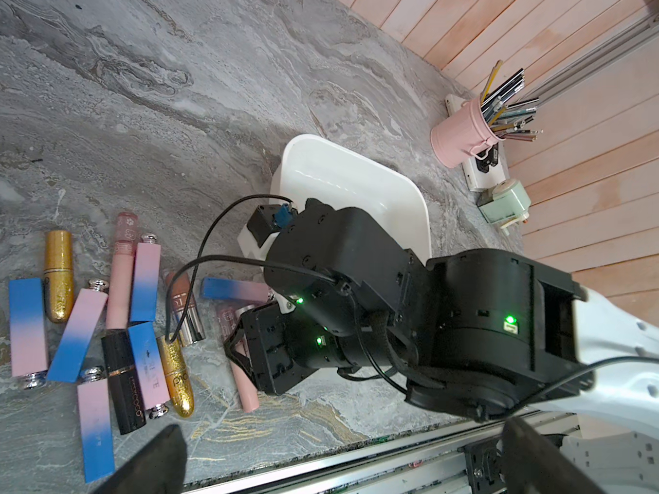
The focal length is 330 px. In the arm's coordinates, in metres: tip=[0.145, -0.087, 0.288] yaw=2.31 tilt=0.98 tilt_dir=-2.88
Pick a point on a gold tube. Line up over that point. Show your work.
Gold tube: pixel (58, 252)
Where the gripper would land: (181, 397)
Error right in the image ≈ -0.112 m
Error up in the image ≈ 0.109 m
Image right, in the arm's axes = (cos(yaw), sin(yaw)) = (cos(2.31), sin(2.31)) = (-0.674, 0.739)
Image up, in the arm's axes = (-sin(yaw), cos(yaw)) = (-0.739, -0.674)
Move = error right × image right + error up × image up = -0.112 × (-0.674, 0.739) + 0.109 × (-0.739, -0.674) = (-0.005, -0.156) m
Target = tip + move = (0.145, -0.087) + (-0.005, -0.156) = (0.140, -0.243) m
Distance to move = √((-0.005)² + (-0.156)²) = 0.156 m
Lined up already (within 0.02 m)? 0.156 ≥ 0.02, so no
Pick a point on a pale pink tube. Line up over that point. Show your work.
Pale pink tube: pixel (126, 224)
Where the gripper would land: (181, 397)
Error right in the image ≈ -0.070 m
Error up in the image ≈ 0.143 m
Image right, in the arm's axes = (cos(yaw), sin(yaw)) = (cos(2.31), sin(2.31)) = (-0.674, 0.739)
Image up, in the arm's axes = (-sin(yaw), cos(yaw)) = (-0.739, -0.674)
Move = error right × image right + error up × image up = -0.070 × (-0.674, 0.739) + 0.143 × (-0.739, -0.674) = (-0.058, -0.148) m
Target = tip + move = (0.145, -0.087) + (-0.058, -0.148) = (0.087, -0.235) m
Distance to move = √((-0.058)² + (-0.148)²) = 0.159 m
Lined up already (within 0.02 m)? 0.159 ≥ 0.02, so no
